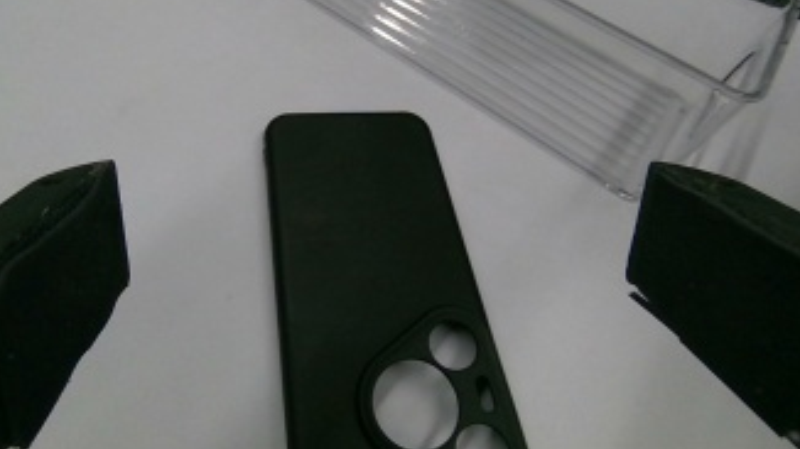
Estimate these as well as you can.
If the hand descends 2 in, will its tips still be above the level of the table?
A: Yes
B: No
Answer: A: Yes
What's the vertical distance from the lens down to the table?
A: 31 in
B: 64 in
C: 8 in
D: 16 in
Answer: C: 8 in
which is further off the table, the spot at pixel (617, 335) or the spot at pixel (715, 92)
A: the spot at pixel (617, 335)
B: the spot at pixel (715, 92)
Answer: B: the spot at pixel (715, 92)
